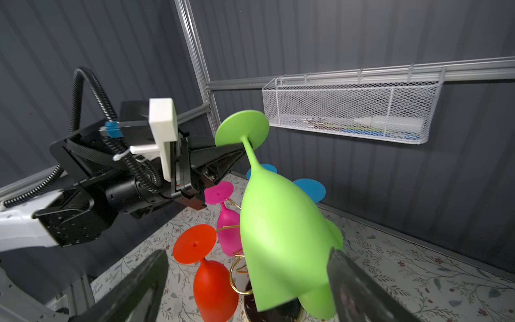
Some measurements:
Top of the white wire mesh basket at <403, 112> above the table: 44.8cm
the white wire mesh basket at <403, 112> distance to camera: 35.8cm
